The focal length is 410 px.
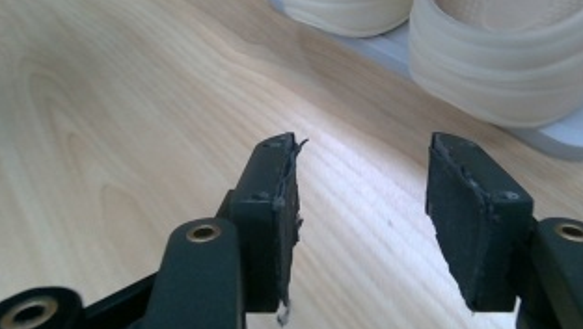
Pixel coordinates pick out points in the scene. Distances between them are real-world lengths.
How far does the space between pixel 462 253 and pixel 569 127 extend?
0.124 m

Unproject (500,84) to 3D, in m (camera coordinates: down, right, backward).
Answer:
(-0.031, 0.081, -0.148)

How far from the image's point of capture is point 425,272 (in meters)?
0.169

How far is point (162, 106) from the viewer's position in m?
0.268

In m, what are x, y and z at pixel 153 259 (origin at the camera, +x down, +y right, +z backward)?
(0.048, -0.069, -0.215)

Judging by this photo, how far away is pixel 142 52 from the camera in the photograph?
30.2 cm

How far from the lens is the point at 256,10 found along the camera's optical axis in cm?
28.7

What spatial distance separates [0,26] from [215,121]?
0.902 ft

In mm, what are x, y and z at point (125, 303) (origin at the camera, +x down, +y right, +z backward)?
(23, -27, -69)

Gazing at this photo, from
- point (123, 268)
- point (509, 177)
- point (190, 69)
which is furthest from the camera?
point (190, 69)

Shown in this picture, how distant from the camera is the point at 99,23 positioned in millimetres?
340

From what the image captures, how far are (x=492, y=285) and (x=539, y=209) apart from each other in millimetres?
112

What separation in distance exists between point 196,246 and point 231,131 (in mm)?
173

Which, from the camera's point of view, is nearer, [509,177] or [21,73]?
[509,177]

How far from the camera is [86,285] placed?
0.220 m

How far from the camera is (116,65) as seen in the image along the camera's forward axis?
304mm

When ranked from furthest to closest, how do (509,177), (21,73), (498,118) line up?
(21,73) → (498,118) → (509,177)

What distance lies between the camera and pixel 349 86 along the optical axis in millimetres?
229

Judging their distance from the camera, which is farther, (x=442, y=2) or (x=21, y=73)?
(x=21, y=73)

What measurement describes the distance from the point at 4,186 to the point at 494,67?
0.968 feet

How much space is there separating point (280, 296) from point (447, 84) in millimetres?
122

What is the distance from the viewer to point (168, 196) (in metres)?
0.231

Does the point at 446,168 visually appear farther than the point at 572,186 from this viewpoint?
No
